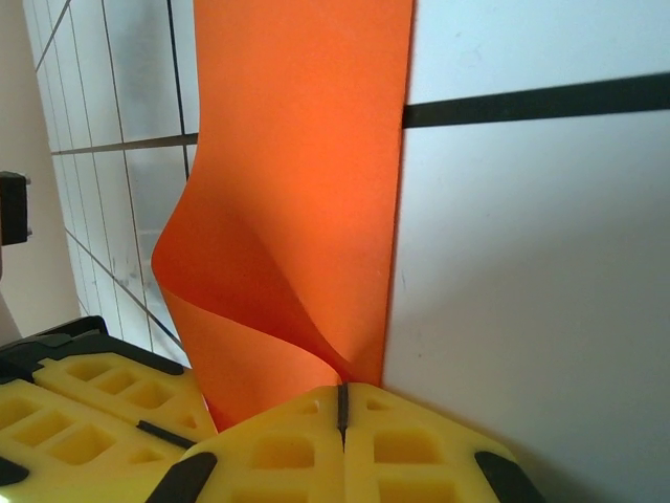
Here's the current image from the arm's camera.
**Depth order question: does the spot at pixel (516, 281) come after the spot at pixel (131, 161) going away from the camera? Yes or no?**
no

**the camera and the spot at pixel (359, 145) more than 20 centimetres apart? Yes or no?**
no

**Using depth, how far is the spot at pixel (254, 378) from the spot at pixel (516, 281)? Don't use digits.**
eight centimetres

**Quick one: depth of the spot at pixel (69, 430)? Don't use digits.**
nine centimetres

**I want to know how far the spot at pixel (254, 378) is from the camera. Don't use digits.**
eleven centimetres

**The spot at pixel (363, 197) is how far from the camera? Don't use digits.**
eight centimetres

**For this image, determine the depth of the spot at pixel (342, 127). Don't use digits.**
nine centimetres

